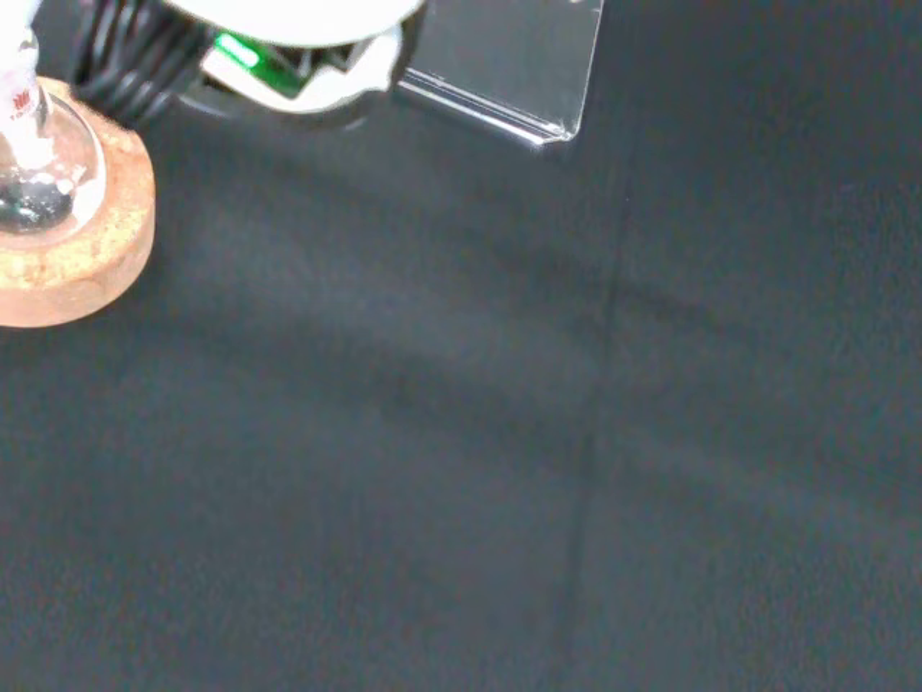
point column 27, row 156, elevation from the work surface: 5.7 cm
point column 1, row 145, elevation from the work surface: 6.4 cm
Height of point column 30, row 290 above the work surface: 2.6 cm
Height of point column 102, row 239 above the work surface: 2.9 cm
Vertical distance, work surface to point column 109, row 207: 3.0 cm
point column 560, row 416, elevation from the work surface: 0.0 cm
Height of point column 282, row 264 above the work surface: 0.0 cm
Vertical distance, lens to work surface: 29.6 cm
